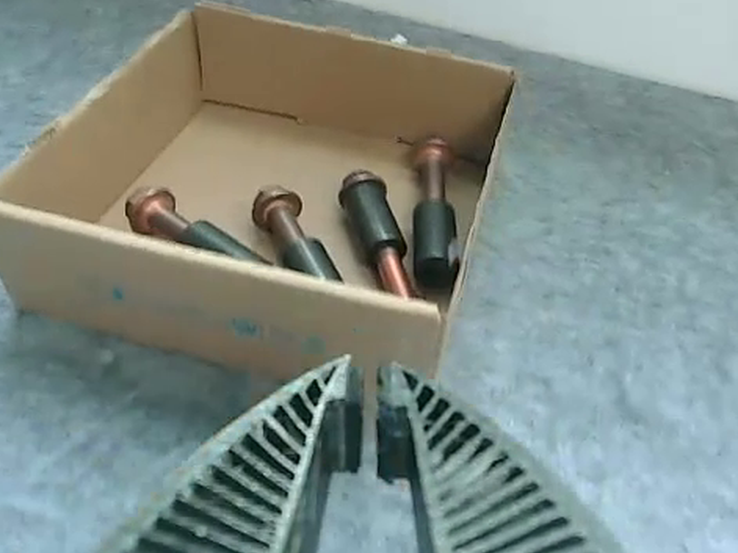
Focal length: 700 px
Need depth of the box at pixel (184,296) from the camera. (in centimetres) about 22.6 centimetres
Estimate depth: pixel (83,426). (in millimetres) about 231 millimetres
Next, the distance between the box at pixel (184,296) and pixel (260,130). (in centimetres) about 13.9 centimetres
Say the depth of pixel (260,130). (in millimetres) about 342 millimetres
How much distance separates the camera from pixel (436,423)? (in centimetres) about 10.8 centimetres
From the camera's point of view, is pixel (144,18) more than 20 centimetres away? yes
